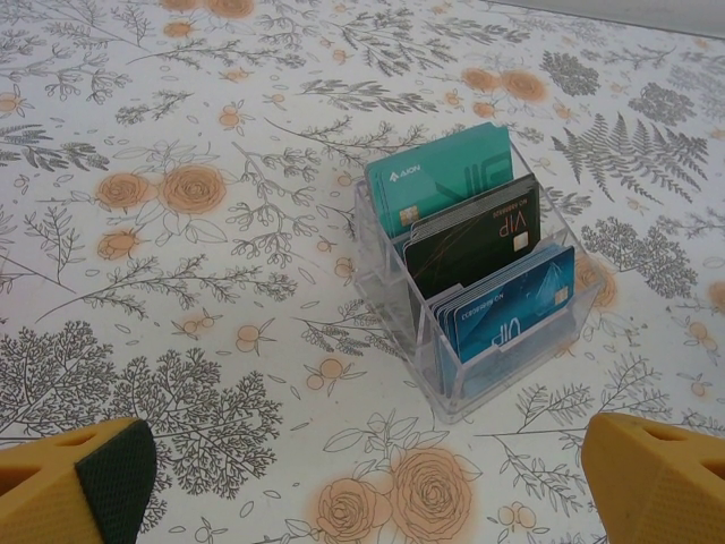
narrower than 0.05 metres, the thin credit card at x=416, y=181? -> Yes
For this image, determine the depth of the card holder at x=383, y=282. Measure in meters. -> Around 0.230 metres
